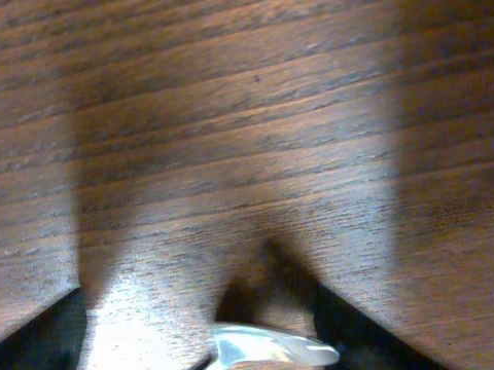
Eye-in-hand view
fingertip distance (the shiny metal utensil at pixel (x=246, y=342)) = 2 cm.
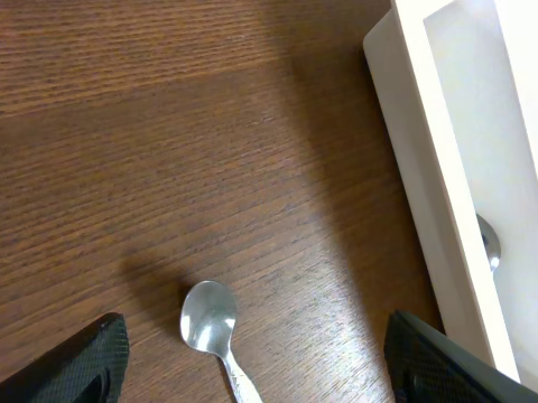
fingertip distance (the shiny metal utensil at pixel (x=209, y=309)) = 8 cm.
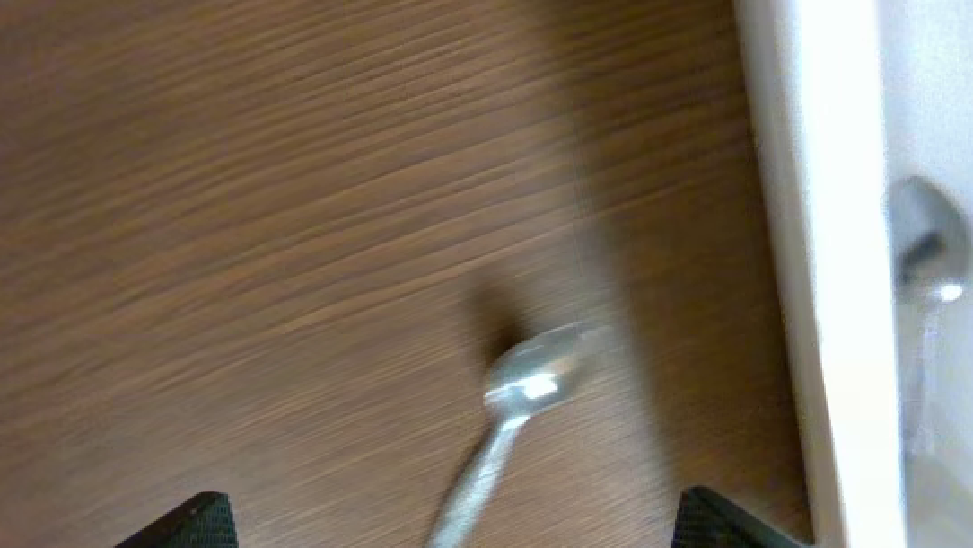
fingertip distance (the shiny metal utensil at pixel (x=535, y=378)) = 10 cm.
